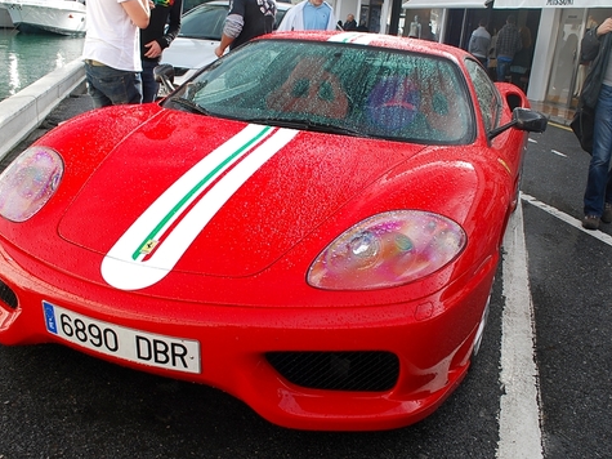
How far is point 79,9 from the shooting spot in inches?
1001

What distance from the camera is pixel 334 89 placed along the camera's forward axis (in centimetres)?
273

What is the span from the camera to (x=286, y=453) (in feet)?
6.05

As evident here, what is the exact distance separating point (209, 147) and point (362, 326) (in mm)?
989

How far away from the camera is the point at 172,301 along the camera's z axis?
1661 mm

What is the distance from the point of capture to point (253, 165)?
85.4 inches

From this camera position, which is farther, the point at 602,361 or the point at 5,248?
the point at 602,361

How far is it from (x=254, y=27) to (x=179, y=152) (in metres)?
3.57

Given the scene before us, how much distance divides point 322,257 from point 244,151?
2.12 ft

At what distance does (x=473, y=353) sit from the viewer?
7.08 feet

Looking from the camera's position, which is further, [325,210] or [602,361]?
[602,361]

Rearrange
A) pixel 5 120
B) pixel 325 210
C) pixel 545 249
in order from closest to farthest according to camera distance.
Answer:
pixel 325 210, pixel 545 249, pixel 5 120

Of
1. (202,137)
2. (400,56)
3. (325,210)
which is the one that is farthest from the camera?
(400,56)

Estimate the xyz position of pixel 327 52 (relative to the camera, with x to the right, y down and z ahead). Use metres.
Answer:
(0.10, -0.81, 2.96)

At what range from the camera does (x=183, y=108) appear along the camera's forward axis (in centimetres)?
277

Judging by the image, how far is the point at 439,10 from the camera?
68.9 ft

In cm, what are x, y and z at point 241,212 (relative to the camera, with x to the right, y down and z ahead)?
(-19, -5, 194)

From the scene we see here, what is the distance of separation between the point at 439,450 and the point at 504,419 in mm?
314

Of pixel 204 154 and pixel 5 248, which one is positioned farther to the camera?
pixel 204 154

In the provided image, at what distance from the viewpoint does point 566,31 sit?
1423 centimetres

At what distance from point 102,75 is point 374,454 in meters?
3.07

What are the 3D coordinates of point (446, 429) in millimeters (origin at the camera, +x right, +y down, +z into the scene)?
(436, 622, 2013)

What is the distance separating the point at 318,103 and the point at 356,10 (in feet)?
103
